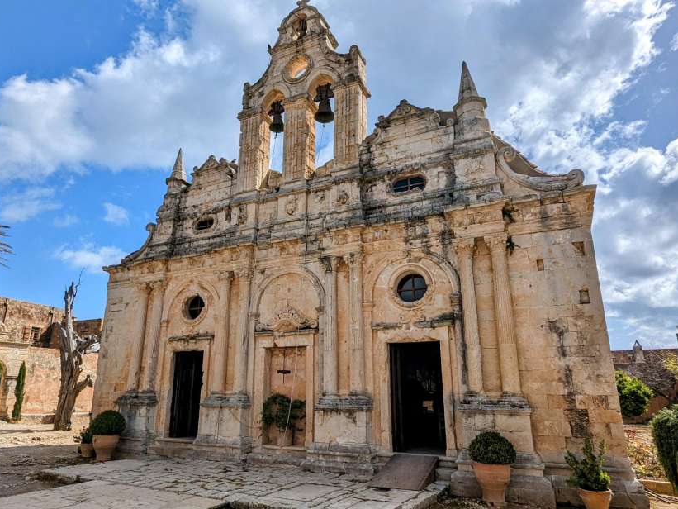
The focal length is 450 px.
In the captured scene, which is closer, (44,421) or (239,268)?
(239,268)

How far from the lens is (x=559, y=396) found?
9068mm

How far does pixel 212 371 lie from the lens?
12.4 metres

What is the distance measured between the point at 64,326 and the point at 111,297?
6.56 meters

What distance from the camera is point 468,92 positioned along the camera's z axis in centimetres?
1201

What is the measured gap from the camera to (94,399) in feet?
45.2

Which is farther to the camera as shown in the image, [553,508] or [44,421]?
[44,421]

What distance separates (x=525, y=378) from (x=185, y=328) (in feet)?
30.2

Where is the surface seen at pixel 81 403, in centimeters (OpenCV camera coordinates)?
(-1420, 820, 2398)

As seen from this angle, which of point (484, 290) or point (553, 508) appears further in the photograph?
point (484, 290)

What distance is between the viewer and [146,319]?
1389cm

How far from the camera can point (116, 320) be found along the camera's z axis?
14288 millimetres

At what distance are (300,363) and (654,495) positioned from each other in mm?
7797

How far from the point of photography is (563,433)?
885cm

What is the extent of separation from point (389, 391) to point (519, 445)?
280 cm

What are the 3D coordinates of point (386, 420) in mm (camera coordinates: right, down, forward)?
(1017, 3652, 10113)

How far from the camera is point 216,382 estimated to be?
1201cm

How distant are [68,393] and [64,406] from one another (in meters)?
0.60

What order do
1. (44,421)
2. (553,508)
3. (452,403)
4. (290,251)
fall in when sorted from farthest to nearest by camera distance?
1. (44,421)
2. (290,251)
3. (452,403)
4. (553,508)

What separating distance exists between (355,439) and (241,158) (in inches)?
364

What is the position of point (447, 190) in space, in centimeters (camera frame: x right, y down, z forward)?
(263, -158, 1137)

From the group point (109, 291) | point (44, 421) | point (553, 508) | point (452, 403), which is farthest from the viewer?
point (44, 421)

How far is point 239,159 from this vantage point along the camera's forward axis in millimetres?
14624
